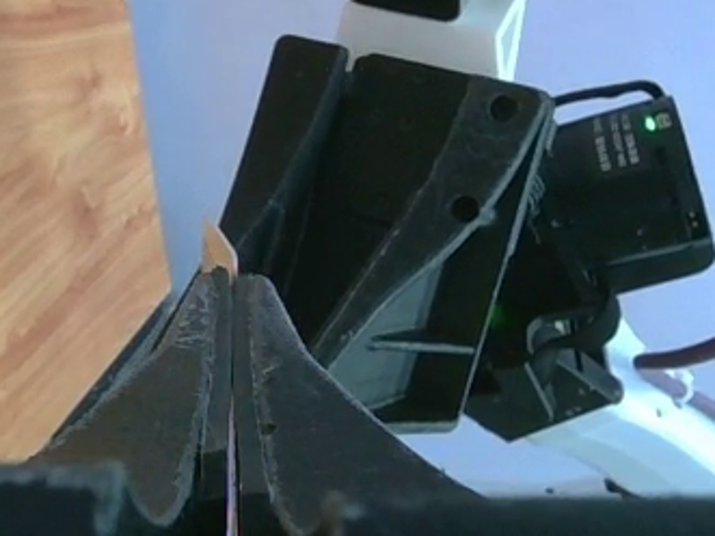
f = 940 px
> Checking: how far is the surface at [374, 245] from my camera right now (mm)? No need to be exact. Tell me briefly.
Roughly 262 mm from the viewpoint.
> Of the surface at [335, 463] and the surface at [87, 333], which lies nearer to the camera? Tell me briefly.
The surface at [335, 463] is in front.
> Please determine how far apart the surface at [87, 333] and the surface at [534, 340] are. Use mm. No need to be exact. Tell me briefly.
Roughly 369 mm.
